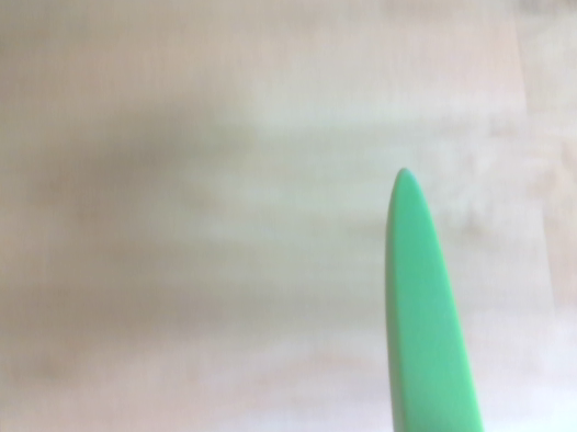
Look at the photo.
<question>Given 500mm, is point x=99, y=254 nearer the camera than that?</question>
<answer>yes</answer>
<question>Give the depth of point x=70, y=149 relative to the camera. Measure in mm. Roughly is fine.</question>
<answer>305</answer>
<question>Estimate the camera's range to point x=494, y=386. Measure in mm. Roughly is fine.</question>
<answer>290</answer>
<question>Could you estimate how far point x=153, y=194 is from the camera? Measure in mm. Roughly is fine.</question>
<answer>302</answer>
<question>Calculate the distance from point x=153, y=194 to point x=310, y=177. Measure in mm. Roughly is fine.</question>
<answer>72</answer>
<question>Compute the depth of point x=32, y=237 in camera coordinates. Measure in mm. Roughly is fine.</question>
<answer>300</answer>
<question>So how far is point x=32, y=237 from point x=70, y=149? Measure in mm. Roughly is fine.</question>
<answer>43</answer>
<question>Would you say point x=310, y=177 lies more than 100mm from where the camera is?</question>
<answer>yes</answer>
